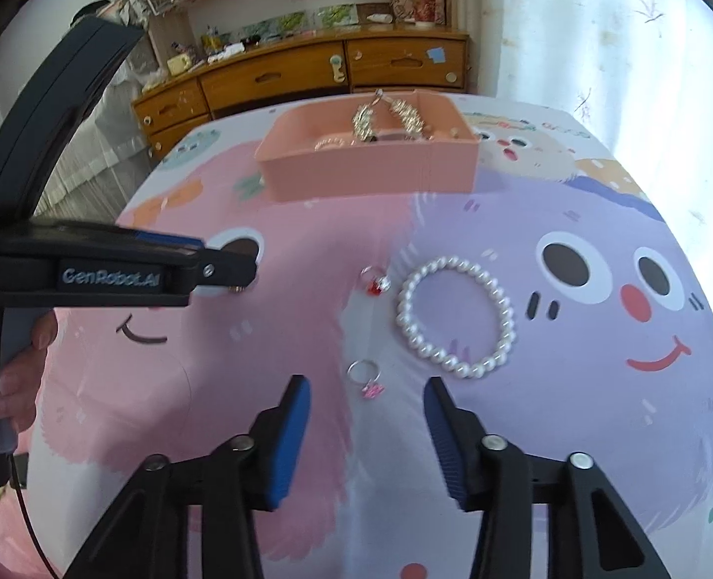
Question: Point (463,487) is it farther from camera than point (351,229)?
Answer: no

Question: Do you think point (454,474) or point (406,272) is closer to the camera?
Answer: point (454,474)

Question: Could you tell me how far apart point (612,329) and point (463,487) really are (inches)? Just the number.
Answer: 7

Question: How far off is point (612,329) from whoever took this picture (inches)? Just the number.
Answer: 6

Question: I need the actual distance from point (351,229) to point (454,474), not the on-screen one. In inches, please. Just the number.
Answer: 7

